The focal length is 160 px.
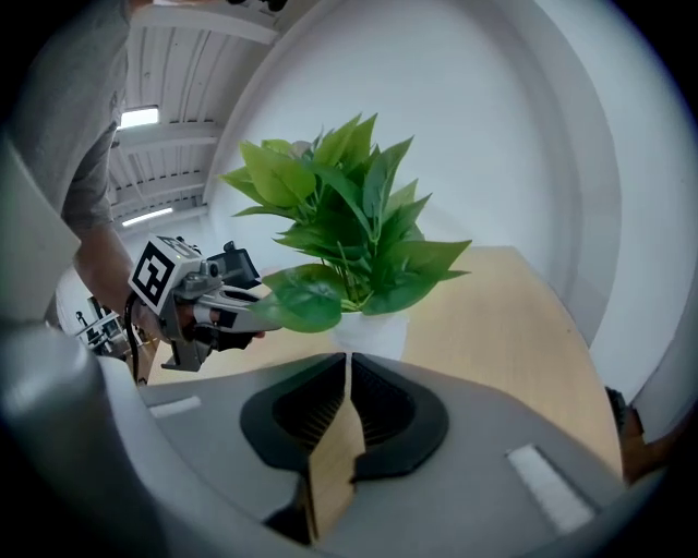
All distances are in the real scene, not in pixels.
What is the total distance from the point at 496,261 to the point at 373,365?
1.842 ft

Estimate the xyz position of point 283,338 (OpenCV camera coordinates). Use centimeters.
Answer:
(-13.5, 12.7, 30.9)

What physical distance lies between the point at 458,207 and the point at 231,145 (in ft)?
8.016

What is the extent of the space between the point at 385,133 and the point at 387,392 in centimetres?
91.8

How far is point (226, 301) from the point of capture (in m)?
0.159

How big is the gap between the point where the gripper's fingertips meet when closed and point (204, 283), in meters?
0.177

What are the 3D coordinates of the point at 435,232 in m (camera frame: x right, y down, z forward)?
(0.378, -0.191, 0.668)

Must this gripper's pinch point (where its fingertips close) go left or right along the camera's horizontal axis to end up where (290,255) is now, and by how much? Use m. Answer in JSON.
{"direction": "left", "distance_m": 0.514}

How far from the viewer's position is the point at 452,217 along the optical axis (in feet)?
1.974

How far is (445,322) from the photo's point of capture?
24.8 cm

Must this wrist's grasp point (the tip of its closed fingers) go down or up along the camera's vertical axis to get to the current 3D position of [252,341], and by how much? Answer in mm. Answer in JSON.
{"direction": "down", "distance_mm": 91}

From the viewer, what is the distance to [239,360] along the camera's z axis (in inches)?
10.31

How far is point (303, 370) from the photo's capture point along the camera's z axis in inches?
3.28

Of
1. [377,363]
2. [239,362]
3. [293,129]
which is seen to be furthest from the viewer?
[293,129]

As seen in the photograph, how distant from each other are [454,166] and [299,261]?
122.5cm

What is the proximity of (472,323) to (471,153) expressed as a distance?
0.651 m

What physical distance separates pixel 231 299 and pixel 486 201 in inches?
31.65

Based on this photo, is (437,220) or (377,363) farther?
(437,220)

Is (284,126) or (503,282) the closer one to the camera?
(503,282)

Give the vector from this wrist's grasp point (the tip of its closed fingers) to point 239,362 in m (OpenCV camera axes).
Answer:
(-0.200, 0.109, 0.149)

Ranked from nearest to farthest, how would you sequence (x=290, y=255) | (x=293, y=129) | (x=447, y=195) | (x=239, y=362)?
(x=239, y=362) < (x=447, y=195) < (x=293, y=129) < (x=290, y=255)

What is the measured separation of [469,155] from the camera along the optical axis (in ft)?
1.526

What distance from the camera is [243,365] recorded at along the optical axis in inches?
9.66

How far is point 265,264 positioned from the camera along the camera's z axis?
1.756 meters

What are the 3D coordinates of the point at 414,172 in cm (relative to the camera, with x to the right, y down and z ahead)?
(28.3, -45.0, 62.4)

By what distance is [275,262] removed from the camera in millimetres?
1601

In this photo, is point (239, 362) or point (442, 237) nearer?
point (239, 362)
